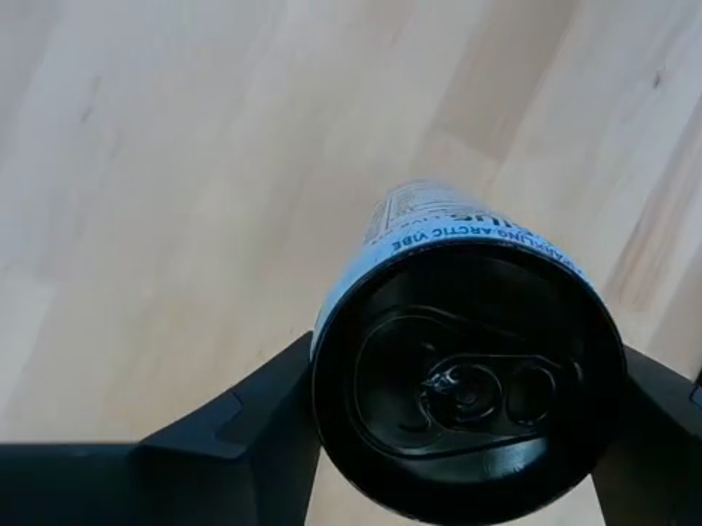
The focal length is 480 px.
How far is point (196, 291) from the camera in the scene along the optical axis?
0.864 ft

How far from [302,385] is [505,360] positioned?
0.123ft

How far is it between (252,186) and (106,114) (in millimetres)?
79

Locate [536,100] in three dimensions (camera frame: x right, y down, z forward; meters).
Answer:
(0.105, -0.093, 0.261)

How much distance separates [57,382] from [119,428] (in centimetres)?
4.1

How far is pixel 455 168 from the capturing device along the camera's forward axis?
26.4cm

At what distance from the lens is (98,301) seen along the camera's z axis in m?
0.261

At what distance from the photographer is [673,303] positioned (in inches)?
11.21

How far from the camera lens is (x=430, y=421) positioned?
0.292 feet

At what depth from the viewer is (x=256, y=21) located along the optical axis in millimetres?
247

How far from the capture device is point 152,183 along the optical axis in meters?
0.254

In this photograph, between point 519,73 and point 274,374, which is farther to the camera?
point 519,73

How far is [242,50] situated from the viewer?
24.9cm

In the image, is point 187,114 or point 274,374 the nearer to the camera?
point 274,374

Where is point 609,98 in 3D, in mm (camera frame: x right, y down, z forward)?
(150, -96, 264)

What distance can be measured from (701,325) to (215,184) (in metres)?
0.312
